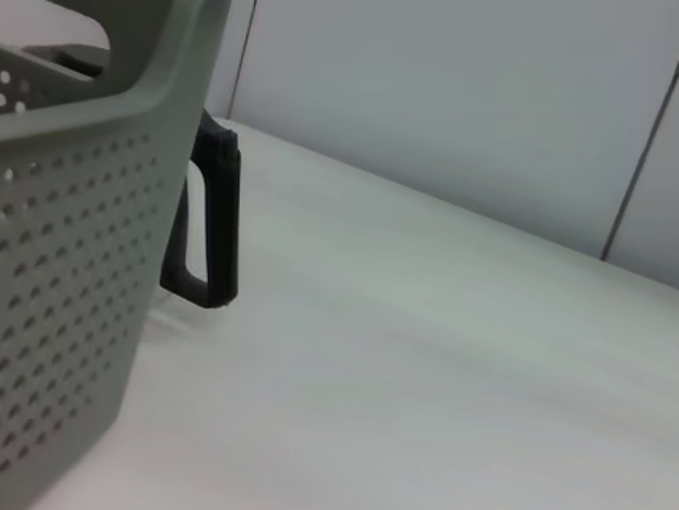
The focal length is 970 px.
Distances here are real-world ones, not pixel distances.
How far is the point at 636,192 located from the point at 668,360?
0.217 metres

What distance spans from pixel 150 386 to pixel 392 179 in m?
0.509

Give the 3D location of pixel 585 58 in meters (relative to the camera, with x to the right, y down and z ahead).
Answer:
(0.213, -0.171, 0.836)

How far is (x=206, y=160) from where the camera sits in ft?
1.554

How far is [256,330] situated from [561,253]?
0.397 metres

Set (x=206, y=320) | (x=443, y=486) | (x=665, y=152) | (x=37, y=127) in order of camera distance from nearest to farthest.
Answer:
(x=37, y=127), (x=443, y=486), (x=206, y=320), (x=665, y=152)

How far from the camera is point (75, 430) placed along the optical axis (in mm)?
359

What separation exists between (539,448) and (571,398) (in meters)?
0.078

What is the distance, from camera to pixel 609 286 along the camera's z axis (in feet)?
2.623

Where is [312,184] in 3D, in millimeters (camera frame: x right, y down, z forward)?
(-23, -60, 826)

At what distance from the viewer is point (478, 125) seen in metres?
0.882

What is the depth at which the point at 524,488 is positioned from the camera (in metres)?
0.463

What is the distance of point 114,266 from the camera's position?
336 mm

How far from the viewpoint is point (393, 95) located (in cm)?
90.1

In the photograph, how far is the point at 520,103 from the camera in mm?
865

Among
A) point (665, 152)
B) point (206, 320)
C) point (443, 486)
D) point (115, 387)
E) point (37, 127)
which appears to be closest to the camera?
point (37, 127)

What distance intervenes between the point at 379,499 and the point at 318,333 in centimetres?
15.4

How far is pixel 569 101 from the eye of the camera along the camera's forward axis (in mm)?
850

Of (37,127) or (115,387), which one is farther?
(115,387)

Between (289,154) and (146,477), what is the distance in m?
0.541

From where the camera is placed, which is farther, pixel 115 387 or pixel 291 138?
pixel 291 138

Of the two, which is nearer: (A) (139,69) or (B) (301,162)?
(A) (139,69)

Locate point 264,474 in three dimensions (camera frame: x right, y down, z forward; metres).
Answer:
(-0.031, 0.092, 0.411)
